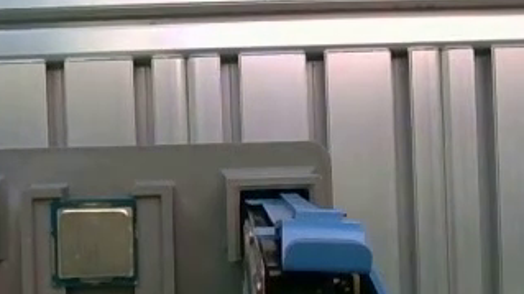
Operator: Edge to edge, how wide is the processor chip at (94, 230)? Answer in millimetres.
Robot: 34 millimetres
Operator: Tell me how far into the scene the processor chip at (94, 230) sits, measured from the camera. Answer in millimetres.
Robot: 274 millimetres
